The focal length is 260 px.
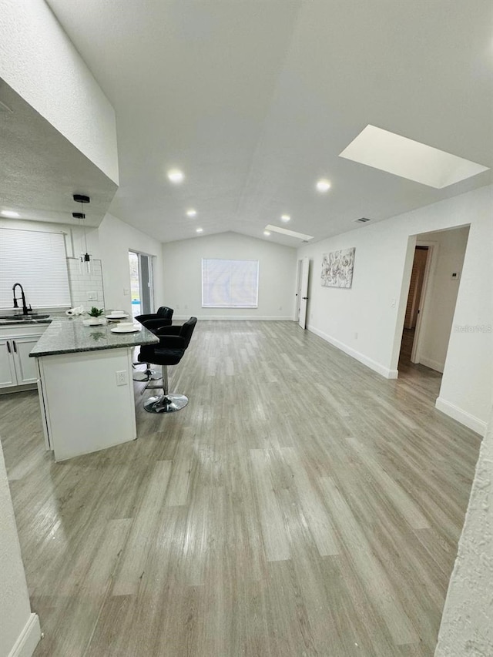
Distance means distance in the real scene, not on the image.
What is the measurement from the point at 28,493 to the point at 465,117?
12.6ft

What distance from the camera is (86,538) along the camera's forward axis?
150 cm

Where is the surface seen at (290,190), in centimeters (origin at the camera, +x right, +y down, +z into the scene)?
(63, -196, 376)

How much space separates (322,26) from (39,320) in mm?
3761

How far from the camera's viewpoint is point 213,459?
7.13 ft

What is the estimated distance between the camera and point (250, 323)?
27.0 feet

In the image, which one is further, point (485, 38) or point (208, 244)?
point (208, 244)

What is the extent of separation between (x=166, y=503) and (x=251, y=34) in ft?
9.24

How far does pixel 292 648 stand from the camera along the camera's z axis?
3.52 feet

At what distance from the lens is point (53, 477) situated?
76.6 inches

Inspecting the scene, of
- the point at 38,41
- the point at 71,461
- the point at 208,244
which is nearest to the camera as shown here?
the point at 38,41

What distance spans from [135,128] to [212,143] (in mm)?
722

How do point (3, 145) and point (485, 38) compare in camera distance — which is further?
point (3, 145)

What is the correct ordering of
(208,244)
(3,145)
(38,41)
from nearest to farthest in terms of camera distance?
(38,41) < (3,145) < (208,244)

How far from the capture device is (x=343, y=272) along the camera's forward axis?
546cm

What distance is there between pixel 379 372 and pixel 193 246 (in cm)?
632

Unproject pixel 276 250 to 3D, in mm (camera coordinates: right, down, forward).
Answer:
(951, -2494, 8492)

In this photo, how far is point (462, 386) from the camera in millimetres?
2838

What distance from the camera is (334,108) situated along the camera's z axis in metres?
1.93

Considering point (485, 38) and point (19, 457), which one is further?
point (19, 457)

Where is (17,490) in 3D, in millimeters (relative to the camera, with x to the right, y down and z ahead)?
(-1583, 1117, 1830)

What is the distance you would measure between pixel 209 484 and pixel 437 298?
463 cm

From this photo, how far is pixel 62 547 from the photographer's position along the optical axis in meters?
1.45
